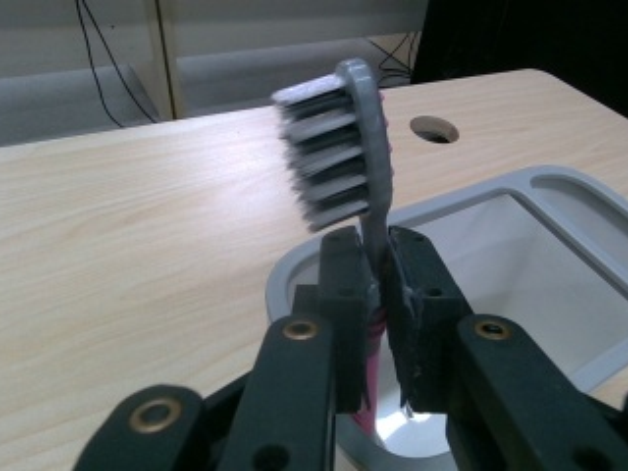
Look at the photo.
How much farther from the camera is the point at [236, 209] than the point at [346, 289]? (Unit: cm) Just the number.

22.8

Is the point at [566, 181] set back farther from the camera than the point at [120, 340]?

no

What distance is the point at [599, 218] from the camera at? (Unit: cm) Just the number.

17.5

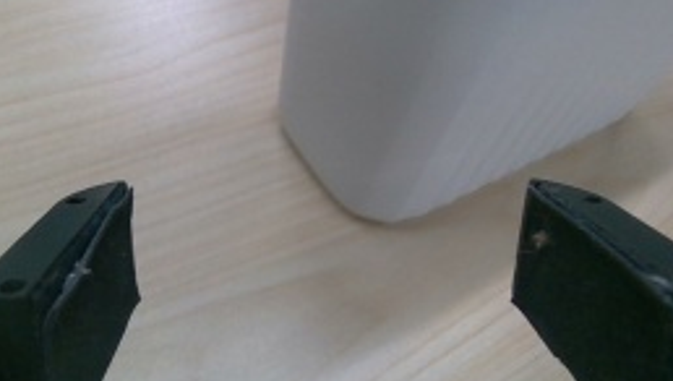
Is the point at [457, 358] set back farther from the camera than the point at [481, 204]?

no

What distance is the point at [256, 176] from the camera at? (Unit: cm) Just the number.

19.2

